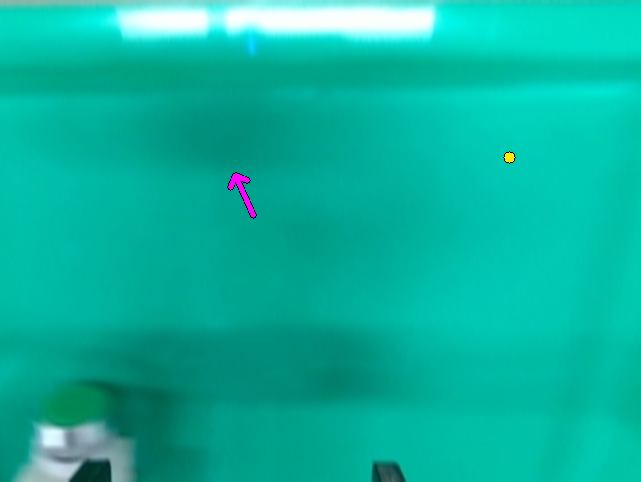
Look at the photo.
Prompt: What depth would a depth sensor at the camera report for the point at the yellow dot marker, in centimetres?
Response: 19.3 cm

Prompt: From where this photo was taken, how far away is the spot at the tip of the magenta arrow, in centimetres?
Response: 18.5 cm

